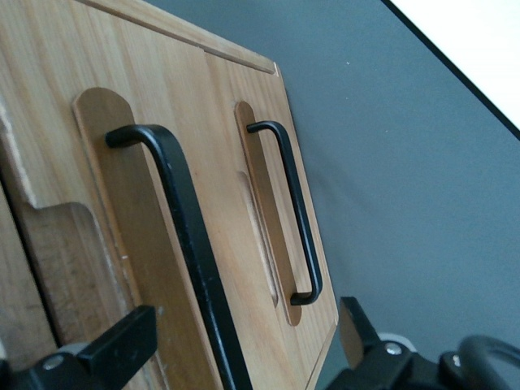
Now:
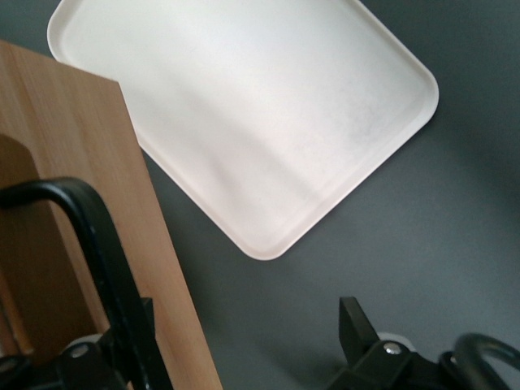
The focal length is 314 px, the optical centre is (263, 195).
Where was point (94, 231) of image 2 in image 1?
on the gripper
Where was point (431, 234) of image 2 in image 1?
out of view
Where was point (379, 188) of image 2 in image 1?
out of view
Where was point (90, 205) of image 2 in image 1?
on the gripper
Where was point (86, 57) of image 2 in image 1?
out of view
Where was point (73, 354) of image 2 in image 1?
on the gripper
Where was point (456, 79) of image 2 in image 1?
out of view
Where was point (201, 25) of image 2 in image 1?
out of view
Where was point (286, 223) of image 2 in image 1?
out of view
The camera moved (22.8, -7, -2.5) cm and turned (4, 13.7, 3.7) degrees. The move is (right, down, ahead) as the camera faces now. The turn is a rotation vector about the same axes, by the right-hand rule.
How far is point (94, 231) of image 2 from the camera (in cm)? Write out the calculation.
Same point in image 1: it moves with the camera, so can't triangulate
Depth by eye ~ 10.4 cm
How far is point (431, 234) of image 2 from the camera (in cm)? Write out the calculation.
Same point in image 1: out of view, so can't triangulate
Depth by eye ~ 33.6 cm
